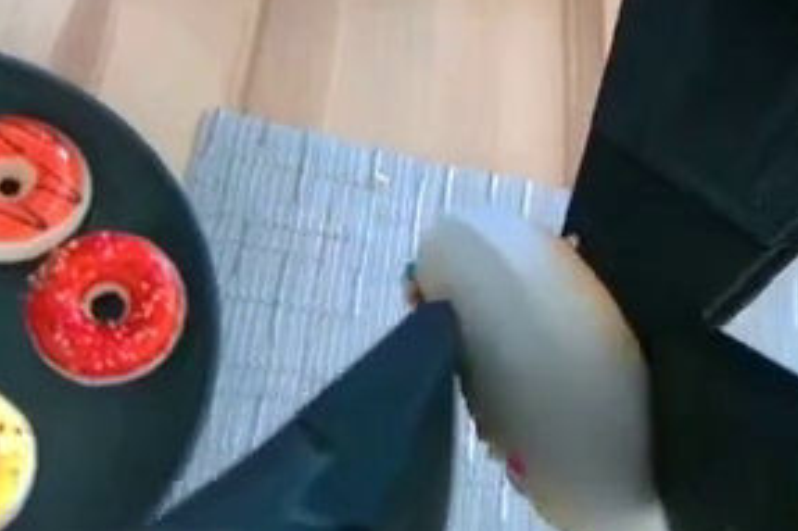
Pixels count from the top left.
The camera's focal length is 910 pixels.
> Would panning the wrist camera slightly right bring the small white donut seen at column 554, row 357 nearer the image centre?
Yes.
> Which direction, left or right, in the image should the small white donut seen at column 554, row 357 be carried to place it onto the red donut seen at column 104, row 290?
Left.
> To make 'the red donut seen at column 104, row 290 is ___ the camera than the small white donut seen at column 554, row 357' false, which would you put in the blank, farther from or closer to?
Closer to.
> Judging sizes from this photo as if everything were the same distance away, would you overestimate or underestimate the size of the small white donut seen at column 554, row 357 relative to the orange donut seen at column 4, row 179?
Overestimate.
